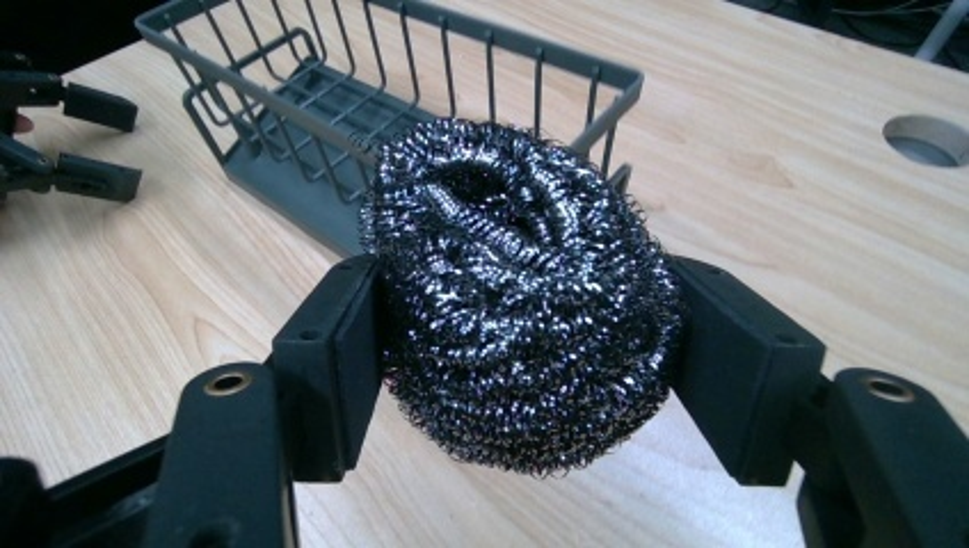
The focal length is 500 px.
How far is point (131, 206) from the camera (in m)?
0.313
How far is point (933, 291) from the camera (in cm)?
23.9
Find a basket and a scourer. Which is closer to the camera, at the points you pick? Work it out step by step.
Basket: pixel (318, 74), depth ≈ 31.4 cm
Scourer: pixel (535, 320), depth ≈ 7.4 cm
Comparison: 7.4 < 31.4
Closer to the camera: scourer
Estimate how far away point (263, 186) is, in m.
0.293
